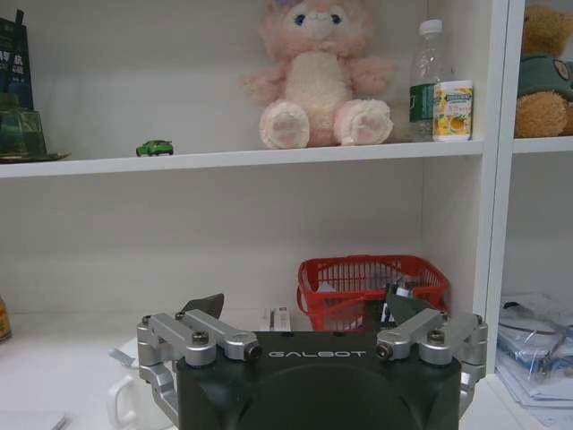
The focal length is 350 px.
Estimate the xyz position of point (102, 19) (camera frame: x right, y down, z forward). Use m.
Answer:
(-0.356, -0.386, 0.672)

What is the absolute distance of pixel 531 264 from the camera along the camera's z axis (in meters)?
0.73

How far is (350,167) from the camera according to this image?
2.330 ft

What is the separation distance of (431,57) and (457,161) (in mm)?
164

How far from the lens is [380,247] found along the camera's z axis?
0.74 metres

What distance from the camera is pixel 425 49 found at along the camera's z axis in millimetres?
542

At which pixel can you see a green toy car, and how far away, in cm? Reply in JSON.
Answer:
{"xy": [154, 148], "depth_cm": 54.7}

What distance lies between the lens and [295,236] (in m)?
0.74

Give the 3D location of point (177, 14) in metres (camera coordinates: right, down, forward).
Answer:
(-0.209, -0.389, 0.663)

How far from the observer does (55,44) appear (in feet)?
2.26

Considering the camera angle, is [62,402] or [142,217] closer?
[62,402]

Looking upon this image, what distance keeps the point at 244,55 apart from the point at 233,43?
0.03m

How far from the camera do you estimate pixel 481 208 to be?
47.7 cm

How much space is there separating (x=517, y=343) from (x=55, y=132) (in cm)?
92.7

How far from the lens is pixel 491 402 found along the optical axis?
474 millimetres

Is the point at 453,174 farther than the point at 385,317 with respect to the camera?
Yes

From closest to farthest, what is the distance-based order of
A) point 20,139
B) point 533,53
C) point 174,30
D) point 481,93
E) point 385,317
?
1. point 481,93
2. point 385,317
3. point 533,53
4. point 20,139
5. point 174,30

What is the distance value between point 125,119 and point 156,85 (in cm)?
9.4
